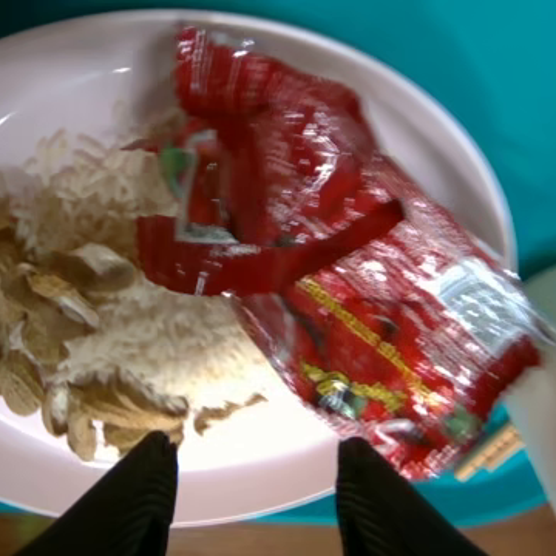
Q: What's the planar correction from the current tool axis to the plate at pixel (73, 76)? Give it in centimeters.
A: The gripper should go 3.8 centimeters left and 6.4 centimeters up.
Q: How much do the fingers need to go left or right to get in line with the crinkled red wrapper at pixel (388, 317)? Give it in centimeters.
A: Just about 3.2 centimeters right.
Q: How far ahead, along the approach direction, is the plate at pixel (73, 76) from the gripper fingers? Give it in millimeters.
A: About 41 millimeters.
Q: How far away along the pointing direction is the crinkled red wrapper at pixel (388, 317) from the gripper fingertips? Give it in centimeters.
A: 3.3 centimeters.
